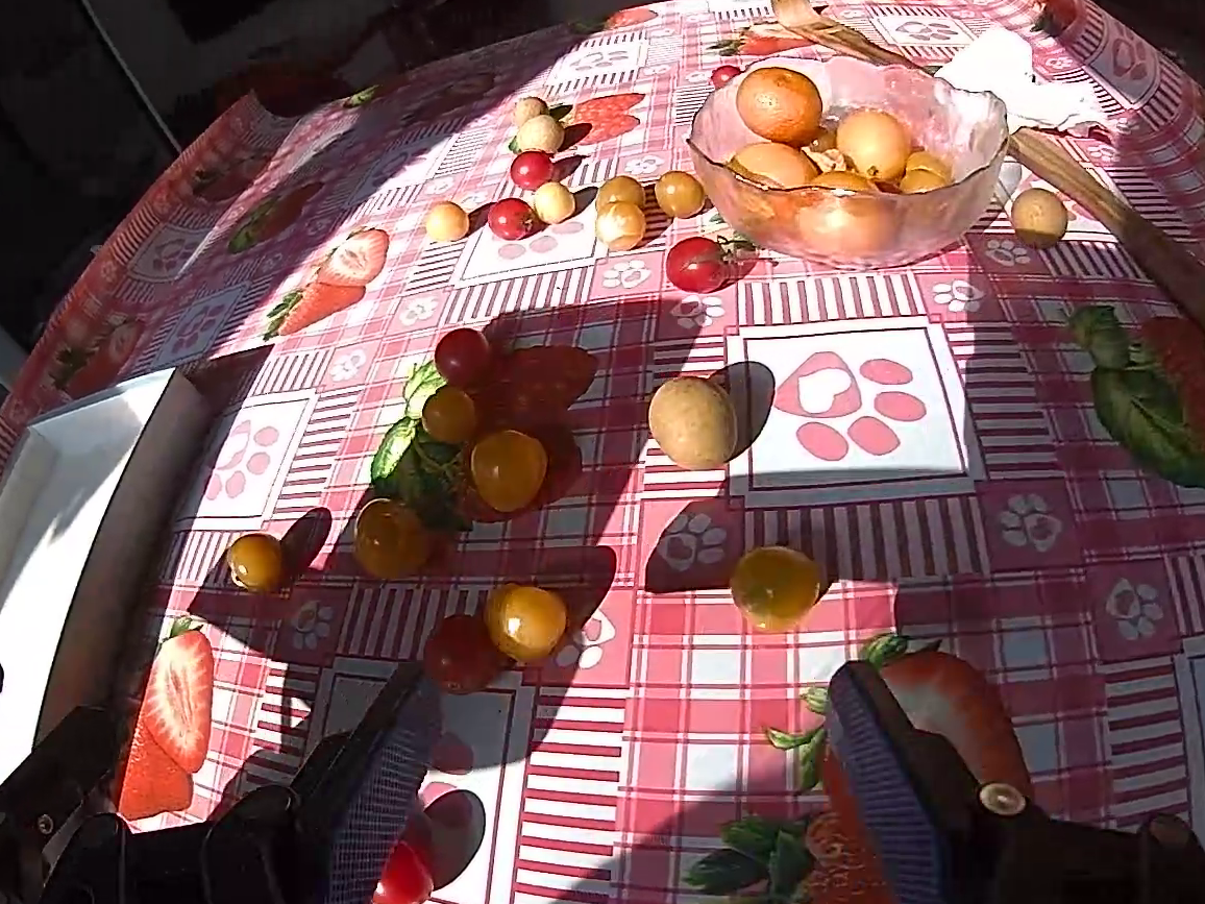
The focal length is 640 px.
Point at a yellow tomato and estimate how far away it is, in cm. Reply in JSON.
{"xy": [523, 615], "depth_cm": 16.2}
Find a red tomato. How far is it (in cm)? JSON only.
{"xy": [697, 267], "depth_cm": 21.8}
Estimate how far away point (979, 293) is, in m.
0.20
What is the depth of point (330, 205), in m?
0.38
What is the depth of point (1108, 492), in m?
0.15
